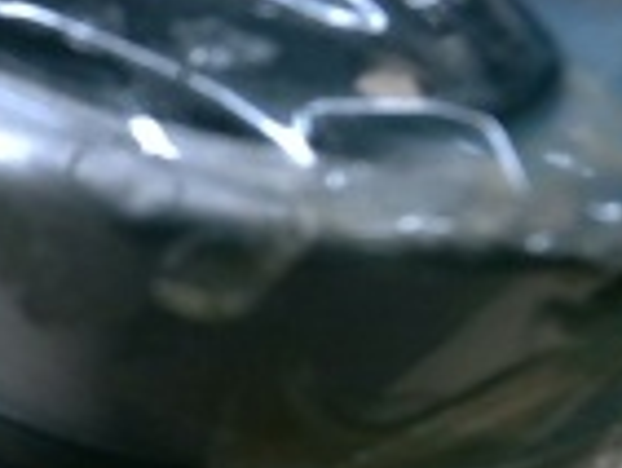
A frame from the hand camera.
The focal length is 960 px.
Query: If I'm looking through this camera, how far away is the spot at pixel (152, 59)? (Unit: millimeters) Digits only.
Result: 43
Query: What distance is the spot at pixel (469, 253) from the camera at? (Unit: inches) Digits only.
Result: 1.6
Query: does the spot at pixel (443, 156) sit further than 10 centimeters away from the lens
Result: No
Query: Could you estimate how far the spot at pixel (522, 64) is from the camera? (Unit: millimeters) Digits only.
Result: 48
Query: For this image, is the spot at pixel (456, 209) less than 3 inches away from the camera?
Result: Yes
